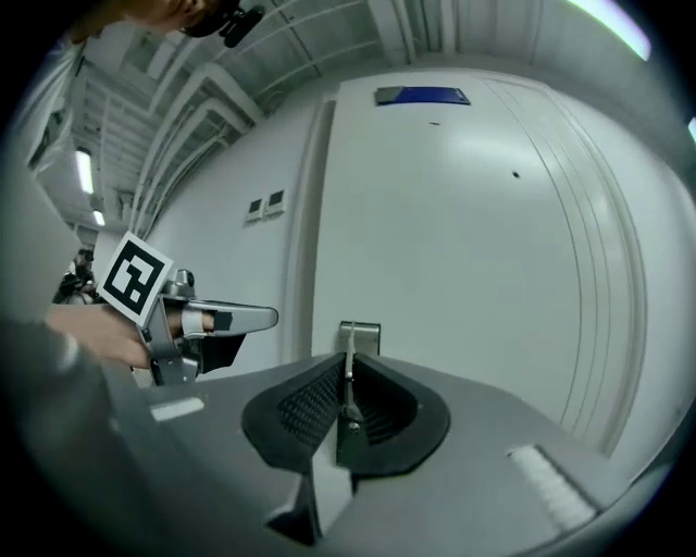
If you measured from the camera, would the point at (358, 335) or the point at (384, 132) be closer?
point at (358, 335)

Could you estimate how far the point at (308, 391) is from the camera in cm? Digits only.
6.2

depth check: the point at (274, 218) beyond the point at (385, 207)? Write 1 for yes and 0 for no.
1

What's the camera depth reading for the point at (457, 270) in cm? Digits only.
24.8

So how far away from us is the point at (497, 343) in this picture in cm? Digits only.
21.0

